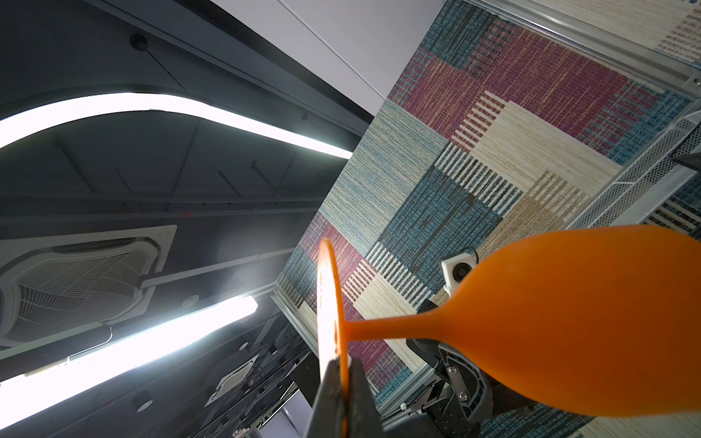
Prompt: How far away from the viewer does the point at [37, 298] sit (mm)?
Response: 1571 millimetres.

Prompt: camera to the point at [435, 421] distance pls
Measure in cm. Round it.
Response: 38 centimetres.

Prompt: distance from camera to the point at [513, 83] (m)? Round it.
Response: 0.64 metres.

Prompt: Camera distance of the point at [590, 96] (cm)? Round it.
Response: 58 centimetres.

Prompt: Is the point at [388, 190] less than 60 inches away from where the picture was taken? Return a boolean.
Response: True

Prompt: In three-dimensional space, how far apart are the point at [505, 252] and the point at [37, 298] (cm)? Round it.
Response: 248 centimetres.

